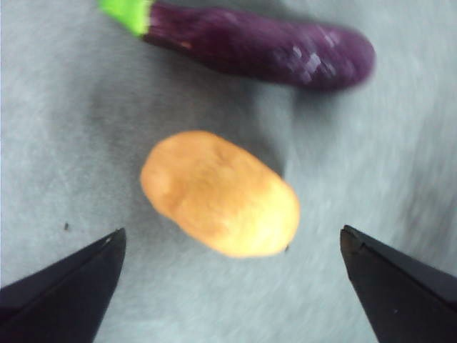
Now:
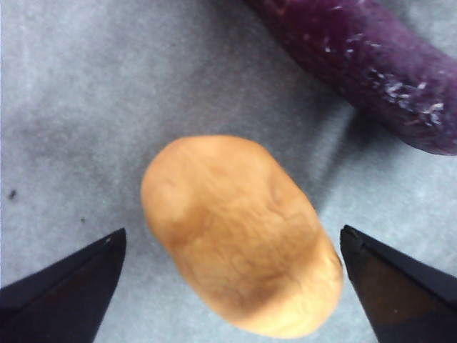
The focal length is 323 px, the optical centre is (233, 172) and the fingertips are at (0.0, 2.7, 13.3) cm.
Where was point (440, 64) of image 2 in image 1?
[299, 30]
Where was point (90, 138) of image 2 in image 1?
[103, 172]
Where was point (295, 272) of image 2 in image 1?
[254, 199]
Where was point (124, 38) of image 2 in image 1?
[100, 101]
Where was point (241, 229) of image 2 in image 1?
[207, 184]
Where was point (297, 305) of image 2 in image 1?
[265, 221]
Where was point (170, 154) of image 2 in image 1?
[150, 157]
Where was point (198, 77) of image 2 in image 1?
[157, 106]
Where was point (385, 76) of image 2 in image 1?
[269, 53]
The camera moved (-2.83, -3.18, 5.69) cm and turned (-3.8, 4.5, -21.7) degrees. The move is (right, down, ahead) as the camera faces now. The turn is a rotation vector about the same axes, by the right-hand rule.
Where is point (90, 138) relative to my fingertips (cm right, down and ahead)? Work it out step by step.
In image 1: (103, 172)
Lens distortion: small
With the camera's turn undone = (103, 172) rotated by (3.8, -4.5, 21.7) degrees = (86, 96)
Disparity in y = 96 - 138 = -42 px
Pixels from centre = 96 - 172 = -76 px
Depth = (focal length · move down - pixels from centre · move ahead) / disparity = (323 · (-3.18) - (-76) · 5.69) / (-42) = (-1027.14 - (-432.44)) / (-42) = -594.7 / (-42) = 14.2 cm
Right of the camera = (x - centre x) · depth / focal length = (90 - 233) · 14.2 / 323 = -6.3 cm
Down from the camera = (y - centre y) · depth / focal length = (138 - 172) · 14.2 / 323 = -1.5 cm
Offset = (right, down, depth) - fingertips = (-6.3, -1.5, 14.2) - (0.0, 2.7, 13.3) = (-6.3, -4.2, 0.9) cm
Between the fingers? no
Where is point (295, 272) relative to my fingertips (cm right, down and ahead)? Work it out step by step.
In image 1: (254, 199)
Lens distortion: small
With the camera's turn undone = (254, 199) rotated by (3.8, -4.5, 21.7) degrees = (222, 179)
Disparity in y = 179 - 272 = -93 px
Pixels from centre = 179 - 172 = 7 px
Depth = (focal length · move down - pixels from centre · move ahead) / disparity = (323 · (-3.18) - 7 · 5.69) / (-93) = (-1027.14 - 39.83) / (-93) = -1066.97 / (-93) = 11.5 cm
Right of the camera = (x - centre x) · depth / focal length = (295 - 233) · 11.5 / 323 = 2.2 cm
Down from the camera = (y - centre y) · depth / focal length = (272 - 172) · 11.5 / 323 = 3.6 cm
Offset = (right, down, depth) - fingertips = (2.2, 3.6, 11.5) - (0.0, 2.7, 13.3) = (2.2, 0.9, -1.8) cm
Between the fingers? maybe
